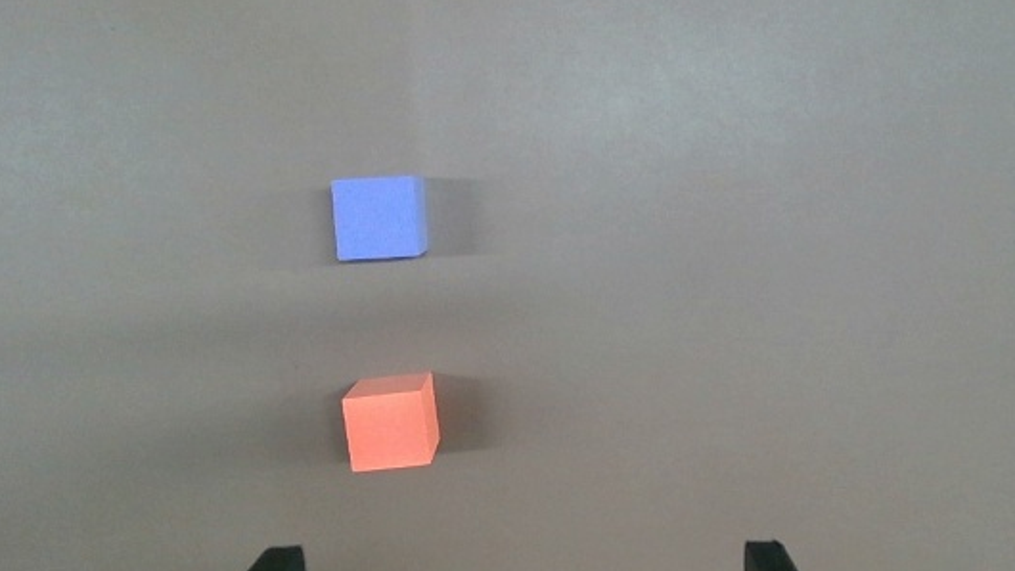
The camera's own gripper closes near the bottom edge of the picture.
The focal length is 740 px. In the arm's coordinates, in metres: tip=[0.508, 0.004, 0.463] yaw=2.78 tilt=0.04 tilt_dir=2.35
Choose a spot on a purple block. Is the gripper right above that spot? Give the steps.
Purple block: at (378, 219)
Spot straight below the gripper: (539, 284)
Error right in the picture ≈ -0.119 m
Error up in the picture ≈ 0.060 m
Picture right, in the arm's axes = (cos(yaw), sin(yaw)) = (cos(2.78), sin(2.78)) = (-0.935, 0.354)
Picture up, in the arm's axes = (-sin(yaw), cos(yaw)) = (-0.354, -0.935)
Move = error right × picture right + error up × picture up = -0.119 × (-0.935, 0.354) + 0.060 × (-0.354, -0.935) = (0.090, -0.098) m
Target = tip + move = (0.508, 0.004) + (0.090, -0.098) = (0.598, -0.094) m
Distance to move = √(0.090² + (-0.098)²) = 0.133 m
Lined up (within 0.02 m)? 0.133 ≥ 0.02, so no
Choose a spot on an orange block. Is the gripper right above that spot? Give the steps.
Orange block: at (389, 422)
Spot straight below the gripper: (539, 284)
Error right in the picture ≈ -0.118 m
Error up in the picture ≈ -0.098 m
Picture right, in the arm's axes = (cos(yaw), sin(yaw)) = (cos(2.78), sin(2.78)) = (-0.935, 0.354)
Picture up, in the arm's axes = (-sin(yaw), cos(yaw)) = (-0.354, -0.935)
Move = error right × picture right + error up × picture up = -0.118 × (-0.935, 0.354) + (-0.098) × (-0.354, -0.935) = (0.145, 0.050) m
Target = tip + move = (0.508, 0.004) + (0.145, 0.050) = (0.653, 0.054) m
Distance to move = √(0.145² + 0.050²) = 0.153 m
Lined up (within 0.02 m)? 0.153 ≥ 0.02, so no
